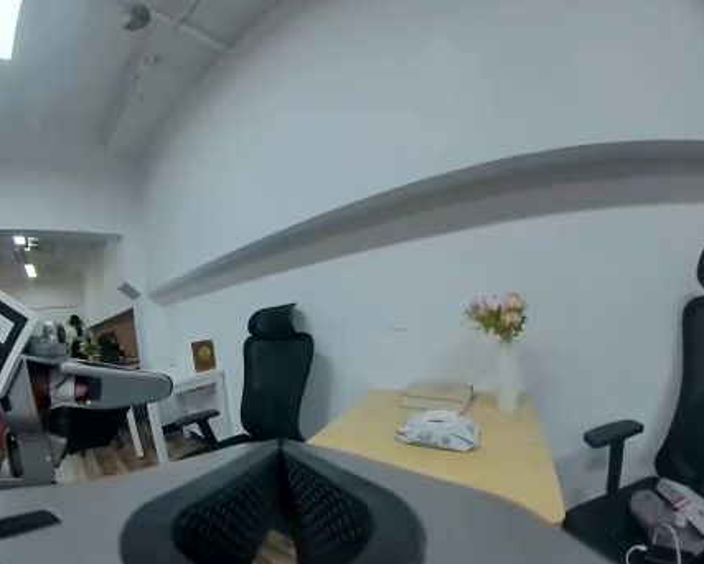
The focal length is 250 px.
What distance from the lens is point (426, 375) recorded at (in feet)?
3.160

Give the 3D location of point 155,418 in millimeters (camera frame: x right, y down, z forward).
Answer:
(-1168, 815, 1062)

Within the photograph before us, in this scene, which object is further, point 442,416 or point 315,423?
point 315,423

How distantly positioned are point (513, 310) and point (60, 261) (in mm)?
6696

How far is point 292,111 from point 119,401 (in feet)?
4.580

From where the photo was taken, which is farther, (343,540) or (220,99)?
(220,99)

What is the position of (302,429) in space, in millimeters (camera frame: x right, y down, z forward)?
(-244, 811, 1205)

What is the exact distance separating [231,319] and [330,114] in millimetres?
1313

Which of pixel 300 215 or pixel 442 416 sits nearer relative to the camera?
pixel 442 416

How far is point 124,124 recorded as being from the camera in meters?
1.730

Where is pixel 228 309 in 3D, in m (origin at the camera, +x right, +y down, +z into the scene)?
(-0.827, 0.169, 1.535)

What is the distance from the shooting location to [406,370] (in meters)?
1.000

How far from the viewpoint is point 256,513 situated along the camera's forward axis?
0.065m

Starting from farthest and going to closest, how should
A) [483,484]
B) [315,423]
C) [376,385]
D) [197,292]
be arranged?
[197,292] > [315,423] > [376,385] > [483,484]

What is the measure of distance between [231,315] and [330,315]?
0.777 metres

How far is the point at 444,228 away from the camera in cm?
97.7

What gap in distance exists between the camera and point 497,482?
1.253 feet

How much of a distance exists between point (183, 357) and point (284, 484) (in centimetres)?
236.3

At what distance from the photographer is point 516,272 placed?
2.806 feet

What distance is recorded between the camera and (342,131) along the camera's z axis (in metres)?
1.009

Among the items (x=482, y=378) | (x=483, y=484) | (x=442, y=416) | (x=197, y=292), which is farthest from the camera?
(x=197, y=292)

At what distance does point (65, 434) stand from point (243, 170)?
1.462 meters

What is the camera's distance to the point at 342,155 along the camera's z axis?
100.2cm
